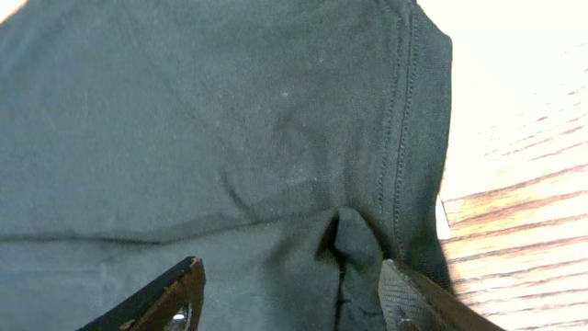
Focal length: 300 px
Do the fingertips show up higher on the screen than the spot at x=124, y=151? no
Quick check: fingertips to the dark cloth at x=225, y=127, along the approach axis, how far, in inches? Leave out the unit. 4.5
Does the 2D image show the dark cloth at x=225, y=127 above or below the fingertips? above
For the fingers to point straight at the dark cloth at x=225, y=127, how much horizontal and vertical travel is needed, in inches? left: 1.7 / up: 0.5
